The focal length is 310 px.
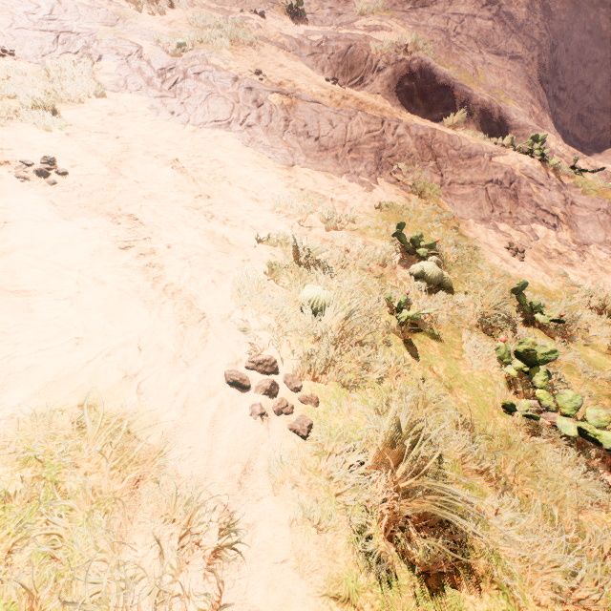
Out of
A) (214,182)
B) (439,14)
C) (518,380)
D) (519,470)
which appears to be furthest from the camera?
(439,14)

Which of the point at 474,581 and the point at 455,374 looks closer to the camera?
the point at 474,581

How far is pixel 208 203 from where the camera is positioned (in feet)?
13.0

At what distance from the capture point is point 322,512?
55.4 inches

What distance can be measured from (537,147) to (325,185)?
18.4ft

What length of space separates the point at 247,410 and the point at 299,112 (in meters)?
6.36

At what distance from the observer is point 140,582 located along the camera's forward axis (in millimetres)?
989

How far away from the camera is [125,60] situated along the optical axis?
6.26 m

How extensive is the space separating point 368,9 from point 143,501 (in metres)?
13.9

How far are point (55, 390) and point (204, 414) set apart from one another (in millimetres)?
725

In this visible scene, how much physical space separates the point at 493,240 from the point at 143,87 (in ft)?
24.3

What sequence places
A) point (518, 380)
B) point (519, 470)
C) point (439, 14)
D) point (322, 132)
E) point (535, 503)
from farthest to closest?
point (439, 14) → point (322, 132) → point (518, 380) → point (519, 470) → point (535, 503)

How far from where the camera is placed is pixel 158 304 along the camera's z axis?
7.31 ft

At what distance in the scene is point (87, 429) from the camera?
138 centimetres

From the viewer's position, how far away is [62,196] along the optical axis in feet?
9.94

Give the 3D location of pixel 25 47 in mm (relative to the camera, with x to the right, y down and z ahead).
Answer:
(-5664, -5220, 6176)

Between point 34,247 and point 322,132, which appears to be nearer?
point 34,247

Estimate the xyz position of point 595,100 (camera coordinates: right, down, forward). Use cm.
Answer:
(1189, -840, 1253)

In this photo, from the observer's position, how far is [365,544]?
1297mm

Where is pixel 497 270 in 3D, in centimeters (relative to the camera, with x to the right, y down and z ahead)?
(304, -55, 482)

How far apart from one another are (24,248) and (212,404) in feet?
6.43

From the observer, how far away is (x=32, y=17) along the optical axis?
661 cm

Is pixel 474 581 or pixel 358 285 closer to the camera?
pixel 474 581
